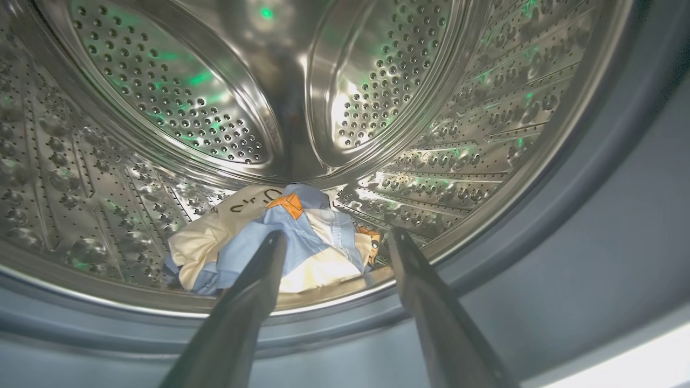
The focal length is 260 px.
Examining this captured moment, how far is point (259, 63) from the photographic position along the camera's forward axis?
332 millimetres

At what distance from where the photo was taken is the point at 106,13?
26.0 centimetres

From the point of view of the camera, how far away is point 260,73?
33.9 centimetres

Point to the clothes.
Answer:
[248,247]

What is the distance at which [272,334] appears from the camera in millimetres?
199

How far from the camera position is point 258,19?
29.7 cm

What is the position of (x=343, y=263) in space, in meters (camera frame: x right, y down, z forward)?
(-0.003, 0.049, 0.230)

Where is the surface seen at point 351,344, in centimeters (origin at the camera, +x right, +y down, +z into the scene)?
(0.3, 9.7, 18.5)

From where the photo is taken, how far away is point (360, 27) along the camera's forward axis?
316 mm

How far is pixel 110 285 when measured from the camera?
0.589 ft

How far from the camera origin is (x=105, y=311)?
0.167 metres

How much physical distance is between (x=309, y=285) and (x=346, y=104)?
0.263 meters

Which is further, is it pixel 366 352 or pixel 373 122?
pixel 373 122

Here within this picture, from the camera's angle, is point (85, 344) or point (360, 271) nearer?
point (85, 344)

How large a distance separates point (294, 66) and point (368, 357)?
0.335 meters

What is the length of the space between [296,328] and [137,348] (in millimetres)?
104

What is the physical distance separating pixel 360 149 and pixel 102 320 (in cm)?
34.8

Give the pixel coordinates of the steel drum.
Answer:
(178, 103)

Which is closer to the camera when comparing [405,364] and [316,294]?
[405,364]
